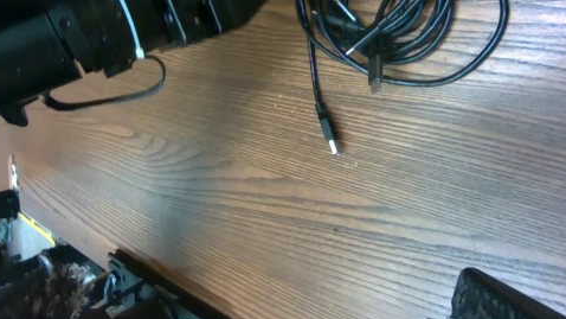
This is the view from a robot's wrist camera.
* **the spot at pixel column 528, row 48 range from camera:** 25.1 cm
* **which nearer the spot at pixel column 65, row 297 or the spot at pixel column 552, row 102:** the spot at pixel column 65, row 297
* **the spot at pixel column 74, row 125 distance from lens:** 62.9 cm
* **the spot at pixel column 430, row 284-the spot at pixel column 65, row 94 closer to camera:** the spot at pixel column 430, row 284
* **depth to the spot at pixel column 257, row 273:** 44.0 cm
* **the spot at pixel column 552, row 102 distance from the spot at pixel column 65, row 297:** 28.4 cm
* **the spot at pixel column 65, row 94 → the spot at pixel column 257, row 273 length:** 45.3 cm
